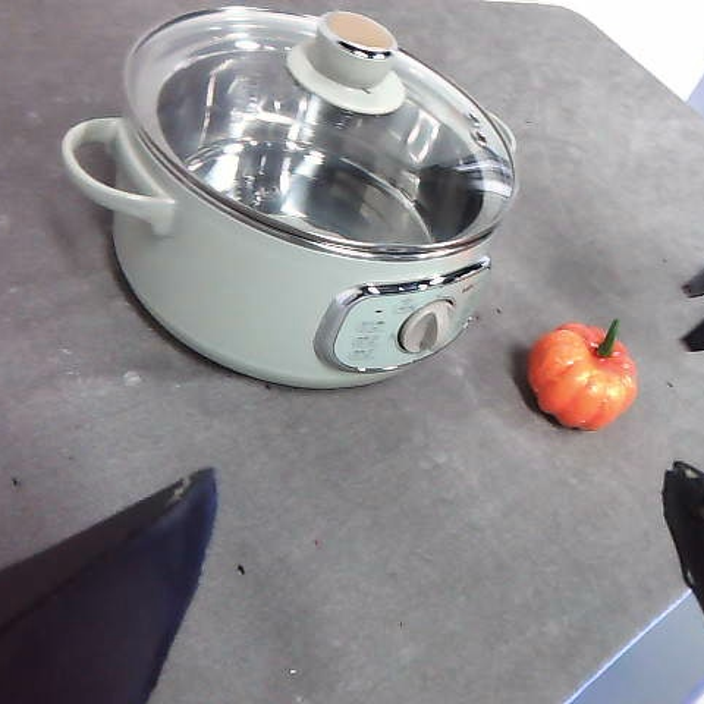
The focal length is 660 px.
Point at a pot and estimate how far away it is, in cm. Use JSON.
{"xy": [251, 253], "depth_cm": 34.5}
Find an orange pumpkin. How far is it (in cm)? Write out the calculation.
Pixel: (581, 370)
Edges: (563, 326), (602, 426)
Size in the image = √((602 − 563)² + (426 − 326)²) = 107 px
Actual size ≈ 8.0 cm
Distance from the camera = focal length × actual size / size in the image = 660 × 8.0 / 107 = 49.3 cm
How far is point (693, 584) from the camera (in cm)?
12.2
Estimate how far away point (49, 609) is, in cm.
8.3
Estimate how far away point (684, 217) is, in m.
0.79
